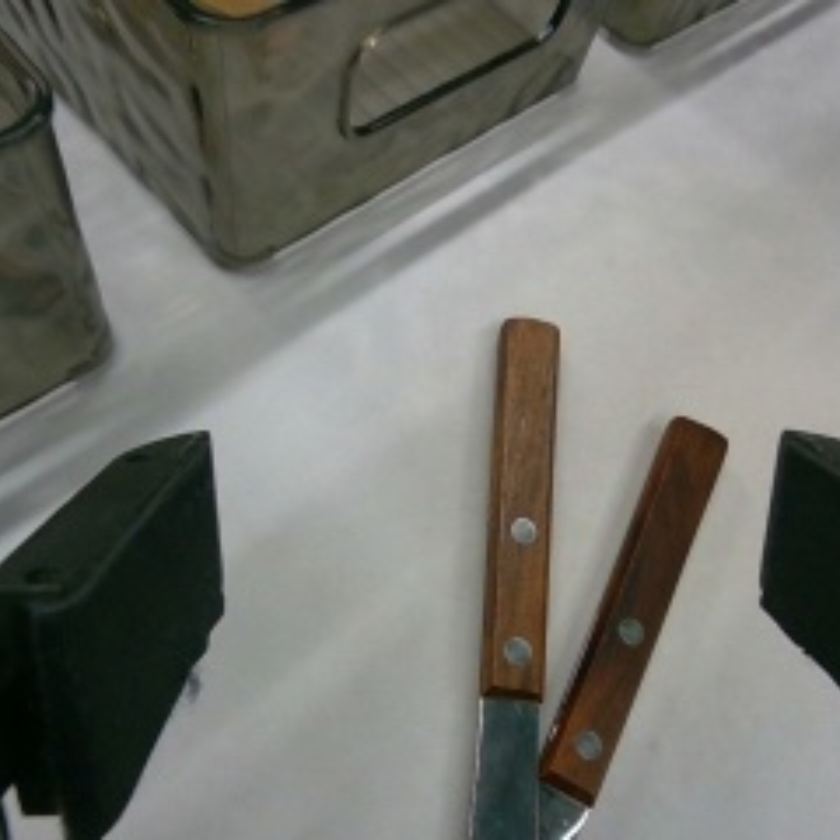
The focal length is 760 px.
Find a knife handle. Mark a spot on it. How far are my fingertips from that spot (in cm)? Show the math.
Where the fingertips would meet: pixel (498, 471), depth: about 11.4 cm
Knife handle: pixel (579, 743), depth: about 15.9 cm
Ahead = object depth - fingertip depth = 15.9 - 11.4 = 4.5 cm
Right of the fingertips: about 2.1 cm
Down from the fingertips: about 6.0 cm
Straight-line distance = sqrt(ahead^2 + right^2 + down^2) = sqrt(4.5^2 + 2.1^2 + 6.0^2) = 7.8 cm
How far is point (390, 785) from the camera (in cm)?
15.7
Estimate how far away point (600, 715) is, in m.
0.16
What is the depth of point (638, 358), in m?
0.22
